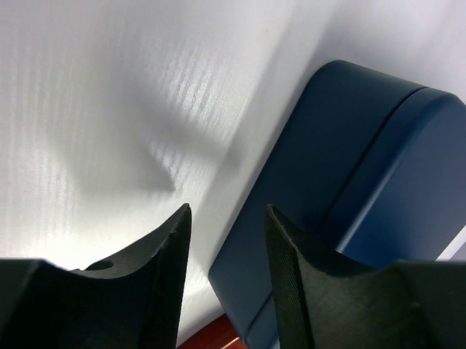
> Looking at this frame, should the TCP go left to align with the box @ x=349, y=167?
No
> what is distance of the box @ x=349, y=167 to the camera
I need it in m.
0.132m
